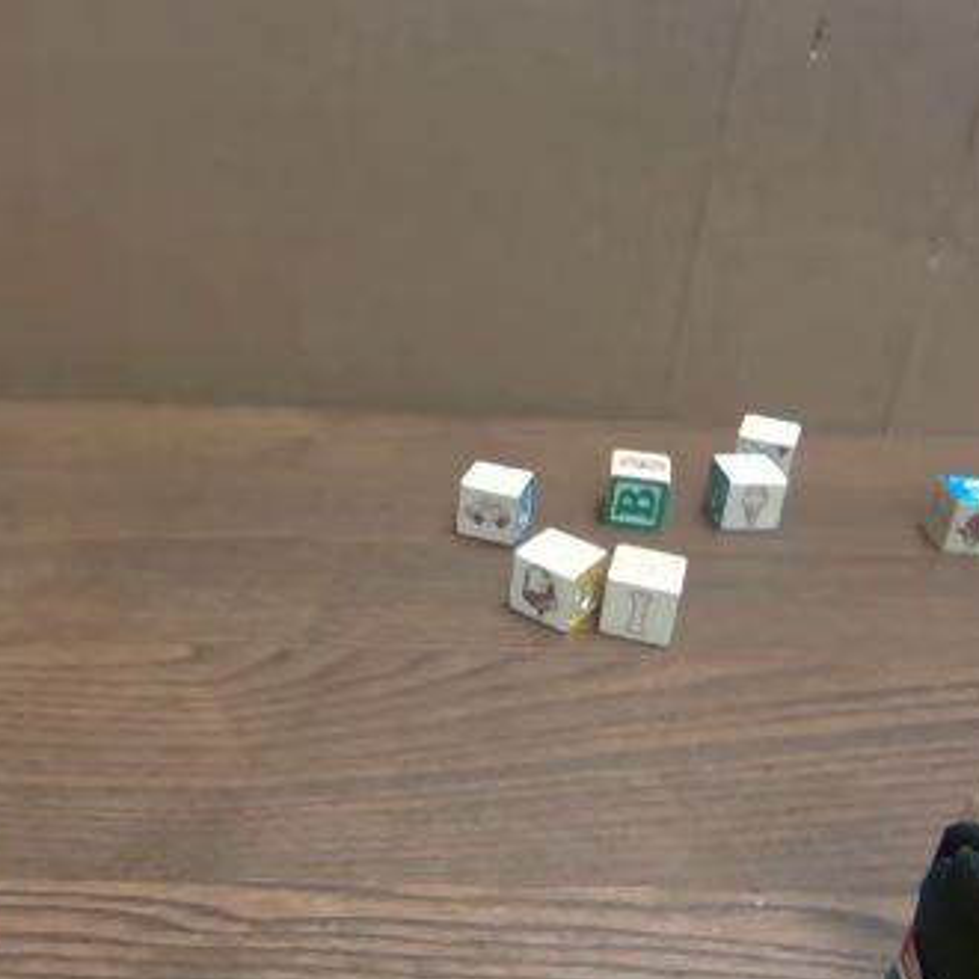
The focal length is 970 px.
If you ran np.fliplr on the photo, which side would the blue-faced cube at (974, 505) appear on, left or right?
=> Left
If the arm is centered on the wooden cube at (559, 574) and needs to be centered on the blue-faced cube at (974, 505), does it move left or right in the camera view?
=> Right
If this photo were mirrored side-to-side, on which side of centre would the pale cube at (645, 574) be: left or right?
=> Left
